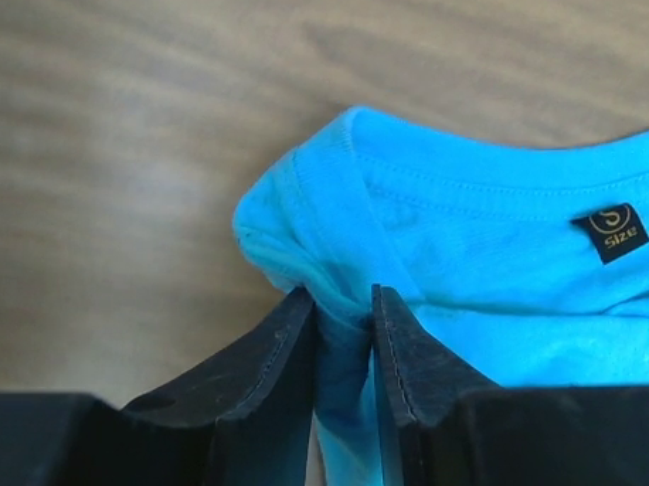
**From the camera, how far is the spot at (33, 172) in centimeters? Just the number.**
15.2

**What is the depth value of the spot at (145, 98) in centimeters? Just the number.**
15.3

**Estimate how far from the lens the spot at (211, 126) is. In centimeters, please. Just the number.**
15.6

